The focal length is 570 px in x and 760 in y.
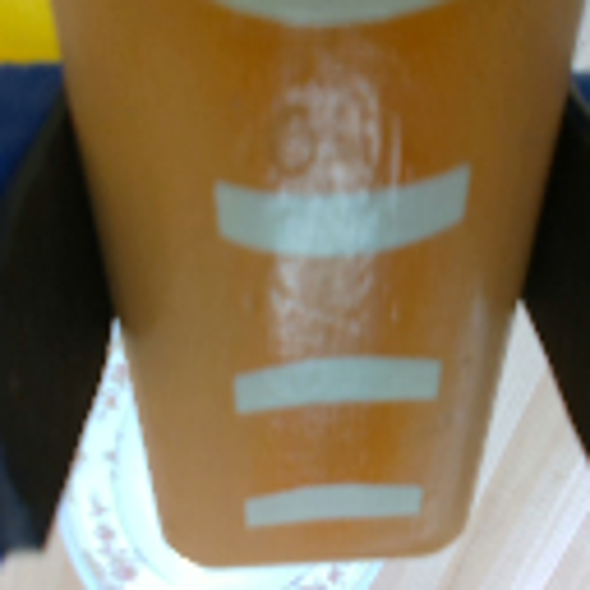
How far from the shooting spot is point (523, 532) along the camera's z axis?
0.471m

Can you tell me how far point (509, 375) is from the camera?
1.363 feet

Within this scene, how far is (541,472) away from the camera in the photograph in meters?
0.449

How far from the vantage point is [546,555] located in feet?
1.575

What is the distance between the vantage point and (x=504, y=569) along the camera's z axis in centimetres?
48.3

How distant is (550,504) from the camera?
460 mm

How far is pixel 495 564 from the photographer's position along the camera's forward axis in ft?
1.570

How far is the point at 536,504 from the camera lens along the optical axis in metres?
0.460
